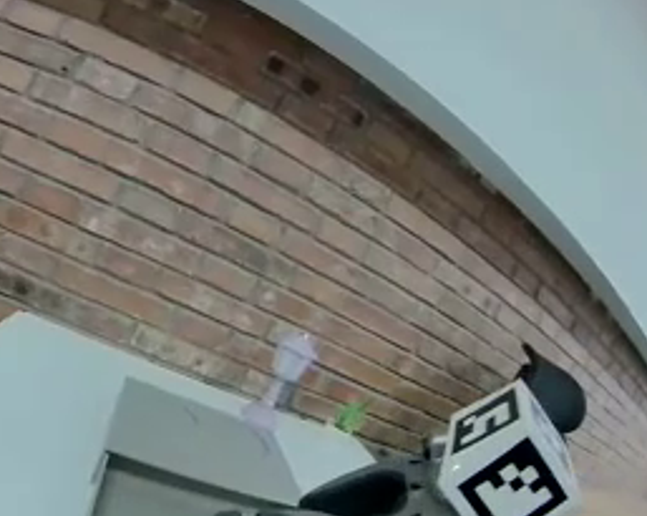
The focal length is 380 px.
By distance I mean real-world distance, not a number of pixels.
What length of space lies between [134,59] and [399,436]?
1.01 meters

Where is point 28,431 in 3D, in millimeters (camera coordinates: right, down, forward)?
(-308, 178, 296)

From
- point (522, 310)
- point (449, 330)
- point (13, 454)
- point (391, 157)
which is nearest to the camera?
point (13, 454)

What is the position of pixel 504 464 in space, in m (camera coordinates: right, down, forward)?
(0.106, 0.110, 0.189)

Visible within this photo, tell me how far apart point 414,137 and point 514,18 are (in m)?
0.33

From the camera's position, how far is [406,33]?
2.109 feet

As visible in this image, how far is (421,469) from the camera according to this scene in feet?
0.81

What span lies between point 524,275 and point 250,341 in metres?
0.74

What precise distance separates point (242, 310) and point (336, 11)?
21.62 inches

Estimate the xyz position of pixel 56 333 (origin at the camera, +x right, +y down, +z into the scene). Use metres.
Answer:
(-0.460, 0.119, 0.546)

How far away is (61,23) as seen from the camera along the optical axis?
539 millimetres

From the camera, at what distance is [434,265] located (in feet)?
2.88

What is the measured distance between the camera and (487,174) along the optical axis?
0.83 metres

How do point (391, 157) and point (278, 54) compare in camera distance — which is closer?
point (278, 54)

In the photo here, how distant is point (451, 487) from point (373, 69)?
0.67 m

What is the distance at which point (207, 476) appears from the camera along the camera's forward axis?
1.100 ft

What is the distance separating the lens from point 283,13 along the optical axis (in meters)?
0.62

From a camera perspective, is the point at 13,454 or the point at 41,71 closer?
the point at 13,454

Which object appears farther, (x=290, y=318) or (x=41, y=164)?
(x=290, y=318)

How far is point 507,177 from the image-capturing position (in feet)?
2.62

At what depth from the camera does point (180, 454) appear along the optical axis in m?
0.35

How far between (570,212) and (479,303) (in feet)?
0.99

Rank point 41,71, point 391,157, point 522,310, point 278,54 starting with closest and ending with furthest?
point 41,71
point 278,54
point 391,157
point 522,310
